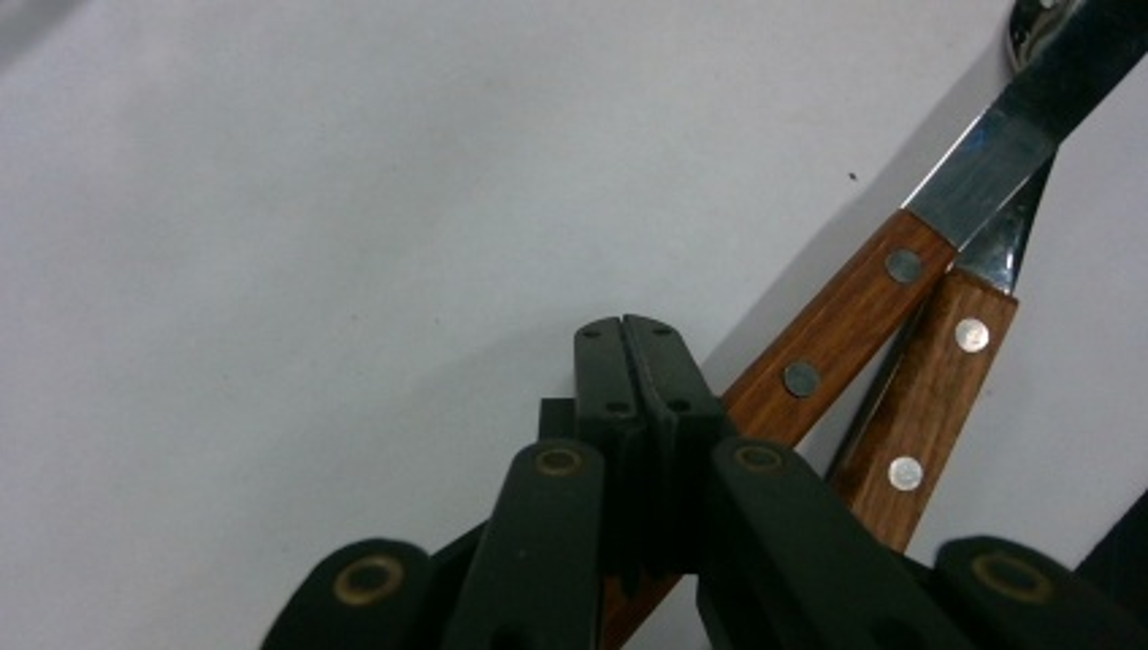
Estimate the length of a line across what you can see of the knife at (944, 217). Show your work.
Physical size ≈ 1.3 cm
Opposite edges: (916, 192), (968, 239)
Size in the image = sqrt((968 - 916)^2 + (239 - 192)^2) = 70 px
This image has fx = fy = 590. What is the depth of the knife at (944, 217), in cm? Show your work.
Depth = focal length * physical size / size in the image = 590 * 1.3 / 70 = 11.0 cm
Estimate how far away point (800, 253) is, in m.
0.116
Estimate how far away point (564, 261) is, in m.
0.114
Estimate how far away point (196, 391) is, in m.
0.108
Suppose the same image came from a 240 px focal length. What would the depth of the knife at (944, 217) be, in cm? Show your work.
Depth = focal length * physical size / size in the image = 240 * 1.3 / 70 = 4.5 cm
